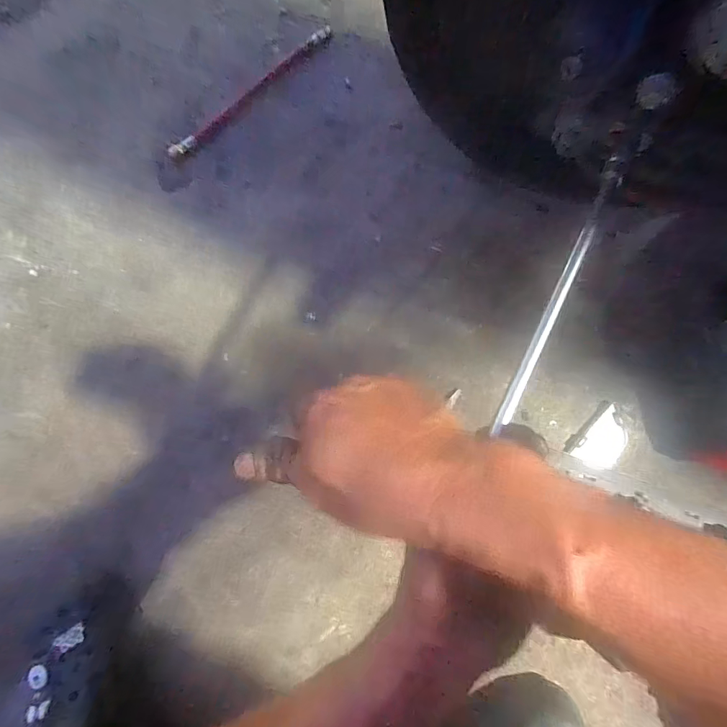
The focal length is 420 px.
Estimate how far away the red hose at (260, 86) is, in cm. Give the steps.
Opposite edges: (169, 159), (331, 32)
Actual size: about 30.3 cm
Apparent size = sqrt((331 - 169)^2 + (159 - 32)^2) = 206 px
Depth = focal length * actual size / apparent size = 420 * 30.3 / 206 = 61.8 cm
